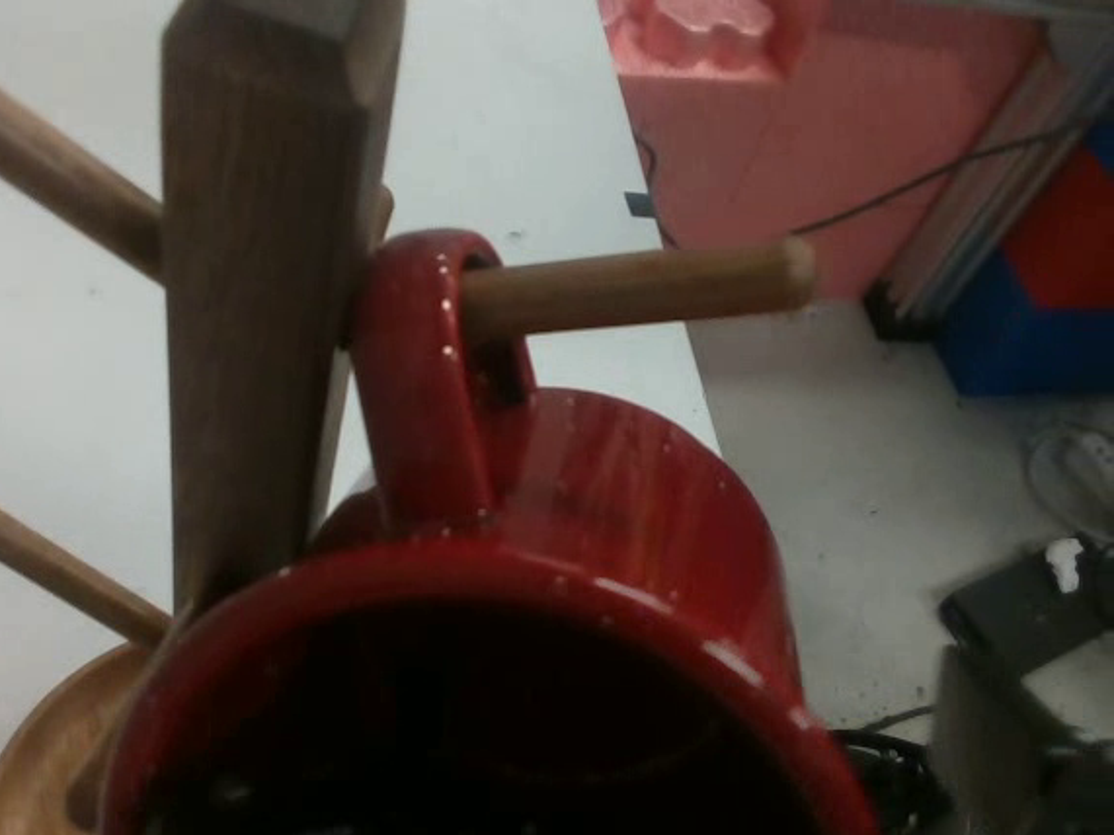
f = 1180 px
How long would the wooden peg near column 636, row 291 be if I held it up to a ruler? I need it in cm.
4.3
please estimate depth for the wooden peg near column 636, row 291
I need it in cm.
14.6
